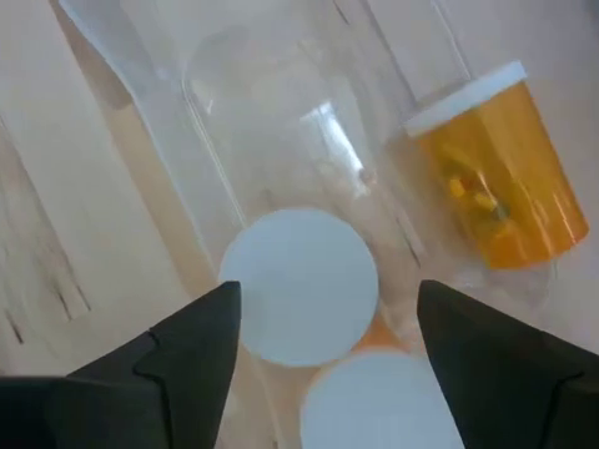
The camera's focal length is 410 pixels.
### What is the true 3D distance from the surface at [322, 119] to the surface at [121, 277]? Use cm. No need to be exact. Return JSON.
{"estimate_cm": 12}

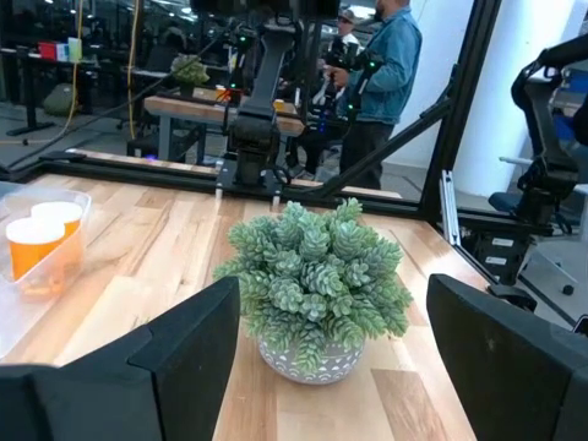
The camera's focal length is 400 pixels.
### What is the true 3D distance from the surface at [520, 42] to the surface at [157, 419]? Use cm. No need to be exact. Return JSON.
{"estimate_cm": 371}

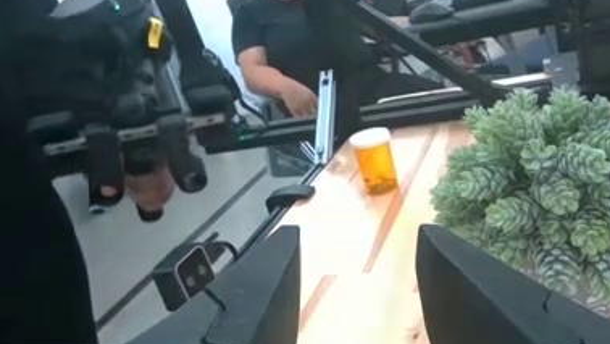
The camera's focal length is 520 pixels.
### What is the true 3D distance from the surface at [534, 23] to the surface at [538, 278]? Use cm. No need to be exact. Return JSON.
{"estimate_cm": 103}

